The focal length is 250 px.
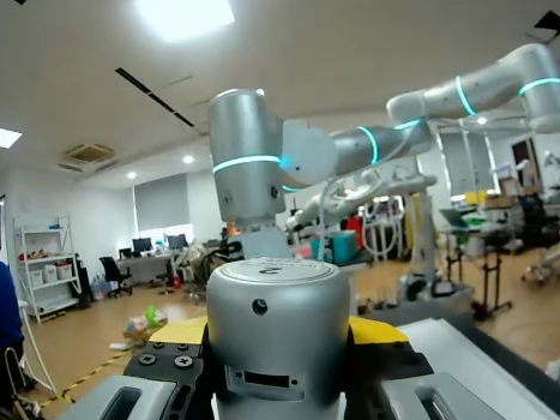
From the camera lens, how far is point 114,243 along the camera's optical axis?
4.709m

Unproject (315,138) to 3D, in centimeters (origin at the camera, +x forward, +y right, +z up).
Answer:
(39.7, 5.8, 11.5)

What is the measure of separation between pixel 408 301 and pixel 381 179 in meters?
1.295

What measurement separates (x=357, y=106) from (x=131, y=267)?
5.838m

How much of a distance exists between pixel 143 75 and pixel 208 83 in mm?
742

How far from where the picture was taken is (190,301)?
3.664 m

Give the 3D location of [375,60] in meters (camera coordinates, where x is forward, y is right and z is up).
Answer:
(2.364, 1.076, 1.689)

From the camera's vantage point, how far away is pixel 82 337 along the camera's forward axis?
204.5 cm

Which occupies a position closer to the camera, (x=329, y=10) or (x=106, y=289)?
(x=329, y=10)

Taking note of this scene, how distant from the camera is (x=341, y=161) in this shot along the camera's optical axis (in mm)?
494

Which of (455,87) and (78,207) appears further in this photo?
(78,207)

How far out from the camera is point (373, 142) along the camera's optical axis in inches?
20.52

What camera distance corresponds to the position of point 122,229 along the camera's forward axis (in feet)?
16.471

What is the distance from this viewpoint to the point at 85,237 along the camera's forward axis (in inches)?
157.64

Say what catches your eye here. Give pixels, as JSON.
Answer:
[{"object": "probe", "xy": [280, 309]}]

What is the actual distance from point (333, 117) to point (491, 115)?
3.166 meters

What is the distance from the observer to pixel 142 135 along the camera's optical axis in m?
3.300

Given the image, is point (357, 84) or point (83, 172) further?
point (83, 172)
